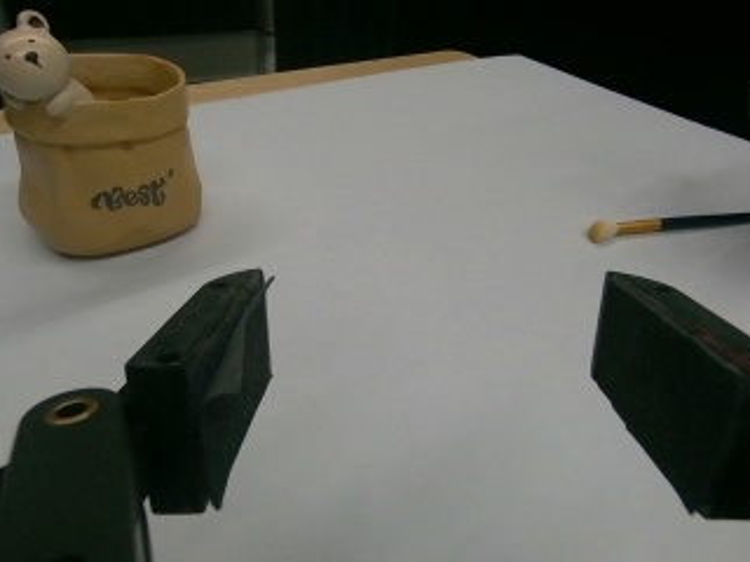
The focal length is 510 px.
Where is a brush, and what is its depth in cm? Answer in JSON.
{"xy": [603, 228], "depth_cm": 32.1}
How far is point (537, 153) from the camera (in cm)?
42.4
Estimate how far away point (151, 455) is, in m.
0.07
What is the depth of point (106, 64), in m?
0.26
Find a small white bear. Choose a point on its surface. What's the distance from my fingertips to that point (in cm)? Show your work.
Where the fingertips would meet: at (426, 315), depth ≈ 11.4 cm
Small white bear: at (24, 62), depth ≈ 18.9 cm
Forward = object depth - fingertip depth = 18.9 - 11.4 = 7.5 cm
Right of the fingertips ≈ -14.4 cm
Down from the fingertips ≈ -9.0 cm
Straight-line distance = √(forward² + right² + down²) = √(7.5² + (-14.4)² + (-9.0)²) = 18.6 cm
